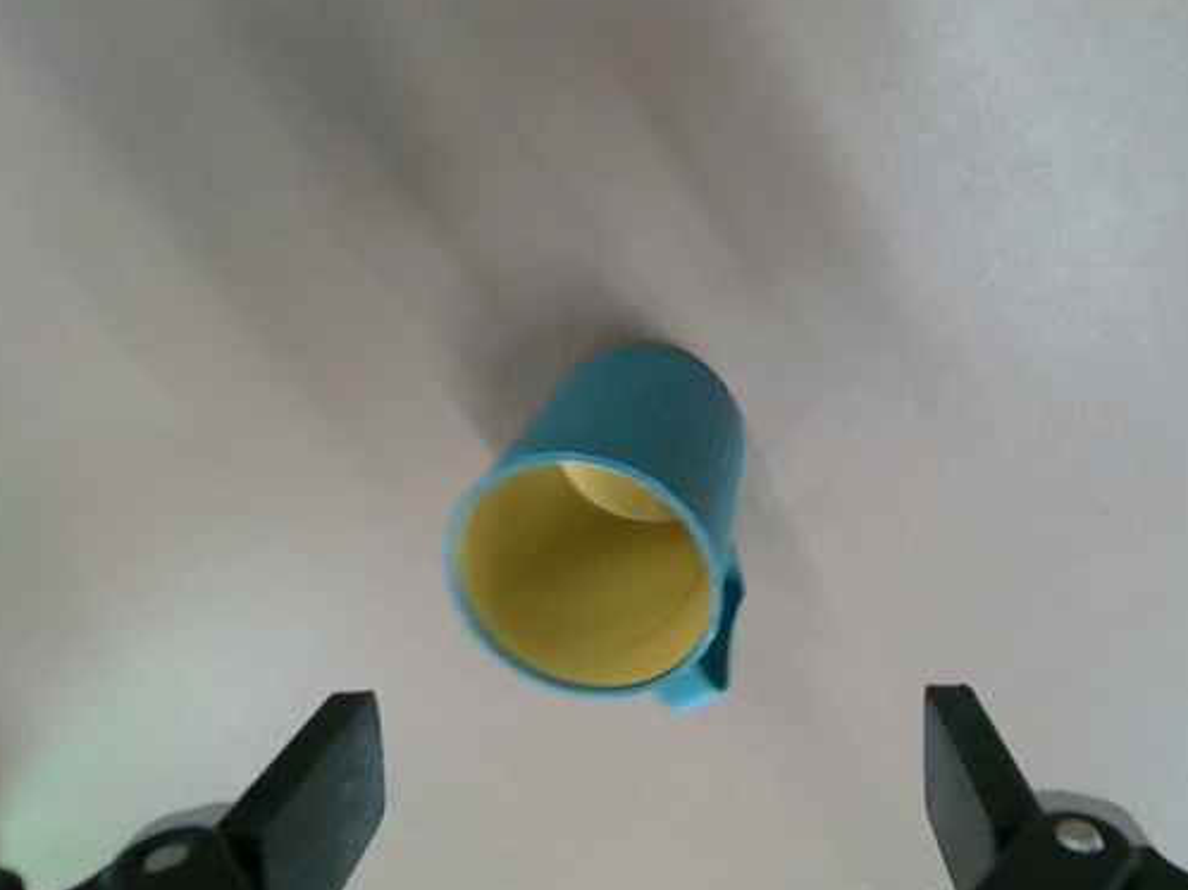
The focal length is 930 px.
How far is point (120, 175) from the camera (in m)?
0.338
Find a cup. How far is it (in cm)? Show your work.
Pixel: (590, 552)
Opposite edges: (574, 690), (630, 346)
Span in the image = √((630 - 574)² + (690 - 346)²) = 349 px
Real span ≈ 11.4 cm
Depth = focal length · real span / span in the image = 930 · 11.4 / 349 = 30.4 cm
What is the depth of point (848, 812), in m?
0.394
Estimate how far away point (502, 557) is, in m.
0.296
